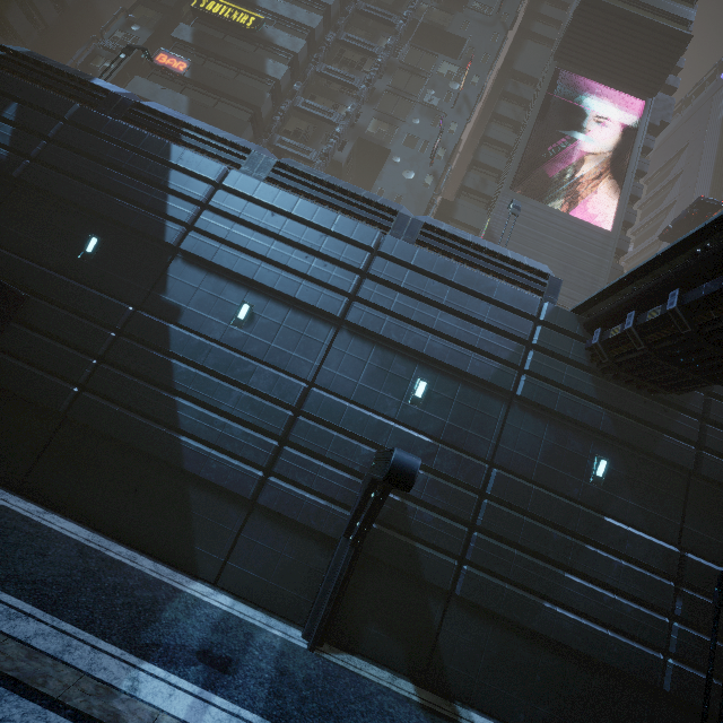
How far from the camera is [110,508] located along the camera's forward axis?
991 cm

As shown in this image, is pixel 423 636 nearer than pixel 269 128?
Yes

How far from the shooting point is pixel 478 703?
9.36m

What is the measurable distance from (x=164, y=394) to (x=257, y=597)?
20.2ft

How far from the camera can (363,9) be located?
30.6m

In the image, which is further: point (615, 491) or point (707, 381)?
point (615, 491)

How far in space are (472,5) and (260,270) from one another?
41.2 metres

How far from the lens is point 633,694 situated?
9672 millimetres

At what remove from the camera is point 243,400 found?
10.7 metres

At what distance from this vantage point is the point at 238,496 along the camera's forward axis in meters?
10.1

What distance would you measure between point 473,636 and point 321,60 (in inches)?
1477

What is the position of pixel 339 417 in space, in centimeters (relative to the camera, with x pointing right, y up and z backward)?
(-66, -167, -1081)

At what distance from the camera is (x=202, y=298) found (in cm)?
1170

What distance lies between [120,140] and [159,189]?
7.67 feet

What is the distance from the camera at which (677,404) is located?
11.8 metres

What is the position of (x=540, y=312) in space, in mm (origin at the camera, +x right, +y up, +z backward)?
(6164, 1692, -12445)

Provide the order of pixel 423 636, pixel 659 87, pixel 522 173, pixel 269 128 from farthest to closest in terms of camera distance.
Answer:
pixel 522 173, pixel 659 87, pixel 269 128, pixel 423 636

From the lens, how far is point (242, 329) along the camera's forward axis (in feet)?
37.8

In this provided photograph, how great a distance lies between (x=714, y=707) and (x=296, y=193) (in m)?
19.7

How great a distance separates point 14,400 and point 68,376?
1650 mm

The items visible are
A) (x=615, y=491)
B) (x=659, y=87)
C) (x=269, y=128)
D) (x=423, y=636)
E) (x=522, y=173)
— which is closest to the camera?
(x=423, y=636)

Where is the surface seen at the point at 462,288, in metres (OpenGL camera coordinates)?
(3.45, 2.49, -12.34)

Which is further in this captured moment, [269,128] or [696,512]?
[269,128]
